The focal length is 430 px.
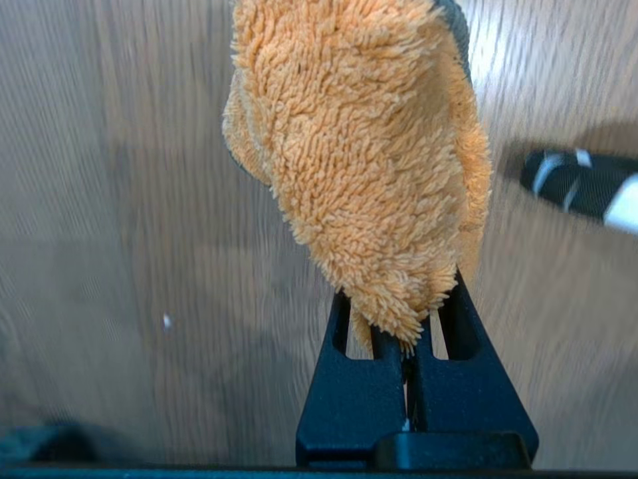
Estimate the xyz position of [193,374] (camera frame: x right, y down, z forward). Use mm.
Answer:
(-133, 144, 467)

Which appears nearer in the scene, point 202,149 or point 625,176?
point 625,176

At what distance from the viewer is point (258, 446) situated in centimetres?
50.0

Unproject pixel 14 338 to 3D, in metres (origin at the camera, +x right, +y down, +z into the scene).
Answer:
(-0.317, 0.104, 0.471)

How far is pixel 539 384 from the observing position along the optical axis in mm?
437

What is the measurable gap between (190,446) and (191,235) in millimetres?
271

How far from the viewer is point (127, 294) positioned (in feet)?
1.427

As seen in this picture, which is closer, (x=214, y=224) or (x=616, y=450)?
(x=214, y=224)

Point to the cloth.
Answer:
(363,146)

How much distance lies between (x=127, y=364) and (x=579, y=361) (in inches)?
18.76

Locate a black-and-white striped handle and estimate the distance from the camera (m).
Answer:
(569, 182), 0.275 m

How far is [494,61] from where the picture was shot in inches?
12.64

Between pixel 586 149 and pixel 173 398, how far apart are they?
480 mm

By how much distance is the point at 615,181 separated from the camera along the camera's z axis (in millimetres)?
245

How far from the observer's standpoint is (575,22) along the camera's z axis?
0.304m

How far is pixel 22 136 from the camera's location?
38.1 cm

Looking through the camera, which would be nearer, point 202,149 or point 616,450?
point 202,149

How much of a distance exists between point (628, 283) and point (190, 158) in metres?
0.419

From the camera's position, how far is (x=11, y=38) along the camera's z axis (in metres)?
0.351
